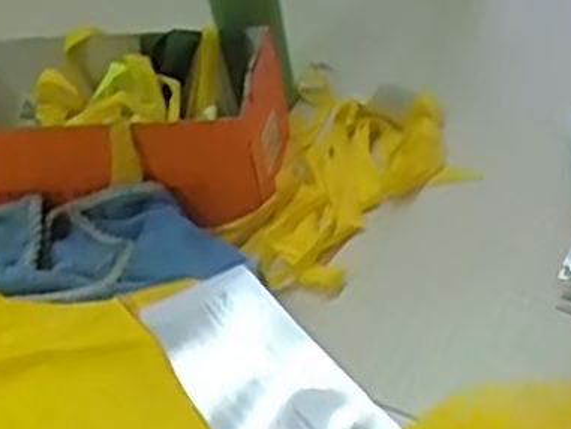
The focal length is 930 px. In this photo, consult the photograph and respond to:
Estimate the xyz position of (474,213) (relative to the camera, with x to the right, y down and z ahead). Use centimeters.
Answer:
(16.3, -0.1, 79.5)

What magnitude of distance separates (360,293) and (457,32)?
0.645 m

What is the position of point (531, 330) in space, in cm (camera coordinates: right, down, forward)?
(19.0, 9.0, 71.0)

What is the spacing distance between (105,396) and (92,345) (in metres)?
0.045

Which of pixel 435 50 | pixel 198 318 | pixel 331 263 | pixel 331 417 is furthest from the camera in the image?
pixel 435 50

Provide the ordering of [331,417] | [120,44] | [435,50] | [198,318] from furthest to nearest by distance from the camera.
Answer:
[435,50], [120,44], [198,318], [331,417]

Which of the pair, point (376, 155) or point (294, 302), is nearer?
point (294, 302)

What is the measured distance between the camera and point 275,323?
70.1 cm

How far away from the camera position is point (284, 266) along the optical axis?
755mm

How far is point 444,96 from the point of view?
4.700 ft

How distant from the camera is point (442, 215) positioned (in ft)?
2.608

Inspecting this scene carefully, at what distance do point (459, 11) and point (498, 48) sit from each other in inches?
2.87

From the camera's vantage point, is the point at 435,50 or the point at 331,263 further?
the point at 435,50

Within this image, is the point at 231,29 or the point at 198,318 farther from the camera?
the point at 231,29

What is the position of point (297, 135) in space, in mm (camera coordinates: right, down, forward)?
(12, -78, 929)

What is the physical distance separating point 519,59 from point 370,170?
0.527 m

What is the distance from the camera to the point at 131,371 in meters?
0.658

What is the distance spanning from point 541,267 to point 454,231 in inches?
3.09

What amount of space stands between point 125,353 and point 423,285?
24.0 cm

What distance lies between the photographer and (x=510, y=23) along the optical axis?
46.55 inches

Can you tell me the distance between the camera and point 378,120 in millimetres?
866

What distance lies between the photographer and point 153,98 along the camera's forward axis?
32.99 inches

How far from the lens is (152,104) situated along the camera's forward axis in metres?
0.837
